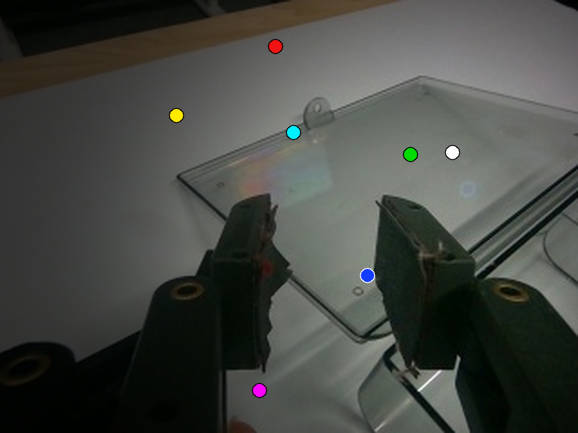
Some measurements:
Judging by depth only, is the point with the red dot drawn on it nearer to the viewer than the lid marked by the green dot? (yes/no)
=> No.
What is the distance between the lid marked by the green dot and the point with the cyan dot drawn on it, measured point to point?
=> I get 6.8 centimetres.
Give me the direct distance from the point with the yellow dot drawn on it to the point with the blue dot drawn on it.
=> Estimated: 14.1 centimetres.
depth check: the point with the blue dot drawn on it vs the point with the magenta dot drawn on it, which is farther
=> My answer is the point with the blue dot drawn on it.
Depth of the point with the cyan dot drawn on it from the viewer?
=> I'd say 22.6 centimetres.
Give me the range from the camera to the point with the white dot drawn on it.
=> The depth is 23.0 centimetres.
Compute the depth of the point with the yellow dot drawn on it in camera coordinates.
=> 22.6 centimetres from the camera.
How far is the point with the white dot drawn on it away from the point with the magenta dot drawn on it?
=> I'd say 17.2 centimetres.
